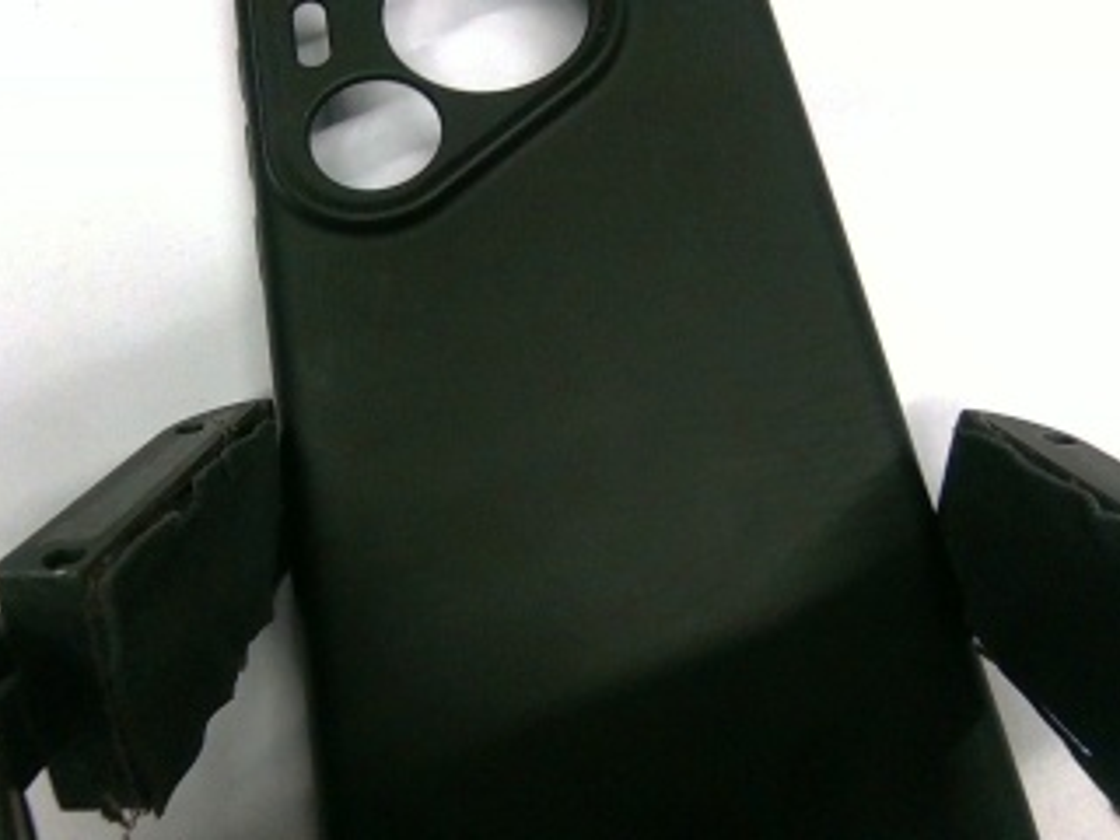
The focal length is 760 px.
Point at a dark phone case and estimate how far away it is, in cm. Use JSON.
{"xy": [638, 649], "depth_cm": 8.2}
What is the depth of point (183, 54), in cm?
11.5
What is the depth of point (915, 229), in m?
0.109
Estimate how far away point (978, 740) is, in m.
0.080
